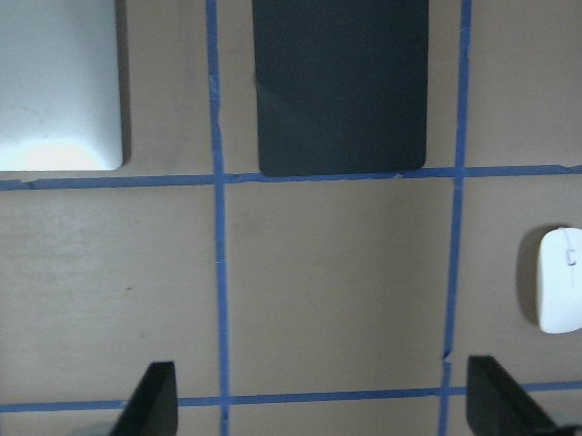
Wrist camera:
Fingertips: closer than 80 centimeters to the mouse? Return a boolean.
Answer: True
